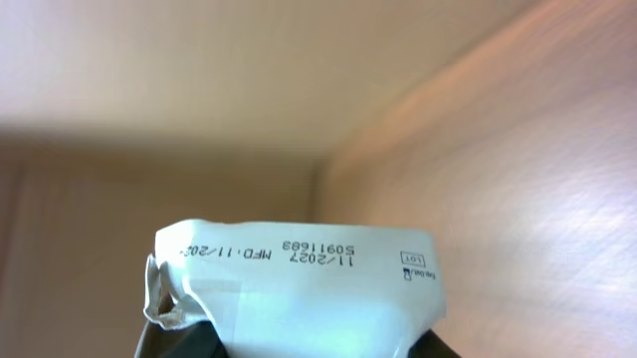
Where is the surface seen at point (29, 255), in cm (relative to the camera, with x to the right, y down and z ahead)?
(-57.9, 15.7, 64.7)

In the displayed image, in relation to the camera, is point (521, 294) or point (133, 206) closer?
point (521, 294)

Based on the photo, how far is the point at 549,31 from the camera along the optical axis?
9.46 inches

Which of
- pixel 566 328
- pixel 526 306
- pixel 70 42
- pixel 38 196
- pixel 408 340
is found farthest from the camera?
pixel 38 196

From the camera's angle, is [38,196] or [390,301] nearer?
[390,301]

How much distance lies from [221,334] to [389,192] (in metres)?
0.383

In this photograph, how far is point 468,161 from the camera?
11.90 inches

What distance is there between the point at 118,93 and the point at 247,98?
182 mm

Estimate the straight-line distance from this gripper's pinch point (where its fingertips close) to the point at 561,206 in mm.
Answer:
206

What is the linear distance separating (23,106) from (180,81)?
32.1 centimetres

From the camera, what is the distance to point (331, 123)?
51.2 cm

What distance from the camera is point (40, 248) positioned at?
654 mm

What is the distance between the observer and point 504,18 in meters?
0.266

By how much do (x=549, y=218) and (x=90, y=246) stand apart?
796 millimetres

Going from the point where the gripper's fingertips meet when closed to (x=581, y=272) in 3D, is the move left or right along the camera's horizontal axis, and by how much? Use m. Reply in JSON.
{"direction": "right", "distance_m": 0.166}

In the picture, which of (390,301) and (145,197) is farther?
(145,197)

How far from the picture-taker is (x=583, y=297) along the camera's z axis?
196 millimetres

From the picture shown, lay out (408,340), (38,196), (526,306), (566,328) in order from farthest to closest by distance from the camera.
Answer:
1. (38,196)
2. (526,306)
3. (566,328)
4. (408,340)

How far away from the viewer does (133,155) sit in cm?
71.2

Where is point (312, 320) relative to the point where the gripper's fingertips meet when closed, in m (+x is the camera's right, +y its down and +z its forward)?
(-0.001, -0.004, -0.026)

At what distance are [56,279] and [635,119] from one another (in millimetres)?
888

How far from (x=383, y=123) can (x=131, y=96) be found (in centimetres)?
36.3

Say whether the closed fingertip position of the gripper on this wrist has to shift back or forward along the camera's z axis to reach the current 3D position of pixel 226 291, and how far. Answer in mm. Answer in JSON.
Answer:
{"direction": "back", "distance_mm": 25}

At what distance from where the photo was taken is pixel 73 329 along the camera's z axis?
64.7 centimetres

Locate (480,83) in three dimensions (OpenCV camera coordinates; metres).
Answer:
(0.154, -0.089, 0.300)

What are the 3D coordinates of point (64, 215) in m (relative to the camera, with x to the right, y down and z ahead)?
(-0.530, 0.079, 0.674)

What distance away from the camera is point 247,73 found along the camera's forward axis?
37.6cm
